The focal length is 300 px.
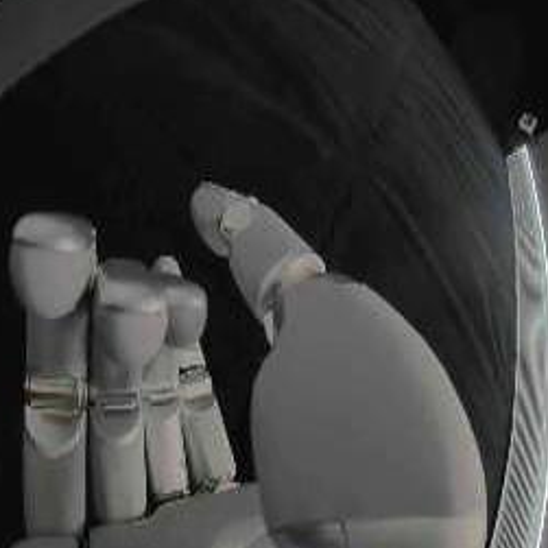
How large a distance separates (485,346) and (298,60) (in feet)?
4.405

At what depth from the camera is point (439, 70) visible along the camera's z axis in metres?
1.612

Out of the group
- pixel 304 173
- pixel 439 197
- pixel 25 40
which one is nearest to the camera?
pixel 25 40

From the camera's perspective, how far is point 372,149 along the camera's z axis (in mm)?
1047

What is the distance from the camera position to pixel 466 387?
1.125m

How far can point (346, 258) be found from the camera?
2.878ft

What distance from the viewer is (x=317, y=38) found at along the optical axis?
103.0cm

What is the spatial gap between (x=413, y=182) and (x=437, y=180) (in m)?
0.229

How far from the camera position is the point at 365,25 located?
125.1 centimetres

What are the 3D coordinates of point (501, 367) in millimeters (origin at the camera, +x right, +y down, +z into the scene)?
(1275, 370, 1351)

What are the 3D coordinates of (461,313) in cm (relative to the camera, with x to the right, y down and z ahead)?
(84.5, 11.8, 118.7)

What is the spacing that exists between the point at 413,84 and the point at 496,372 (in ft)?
4.156

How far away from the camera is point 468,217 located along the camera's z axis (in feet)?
4.545

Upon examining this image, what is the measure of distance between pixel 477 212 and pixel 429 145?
47.6 centimetres

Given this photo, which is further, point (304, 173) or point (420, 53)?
point (420, 53)

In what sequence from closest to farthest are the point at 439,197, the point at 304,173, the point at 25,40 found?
the point at 25,40, the point at 304,173, the point at 439,197

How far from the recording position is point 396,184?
1.085 meters

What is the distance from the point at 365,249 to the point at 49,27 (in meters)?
0.905

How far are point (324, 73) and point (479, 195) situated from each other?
1170mm

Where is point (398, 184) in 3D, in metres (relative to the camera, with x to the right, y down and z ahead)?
(0.482, -0.283, 1.091)

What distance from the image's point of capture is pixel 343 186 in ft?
3.051

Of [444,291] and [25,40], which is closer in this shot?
[25,40]

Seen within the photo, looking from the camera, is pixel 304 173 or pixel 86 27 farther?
pixel 304 173
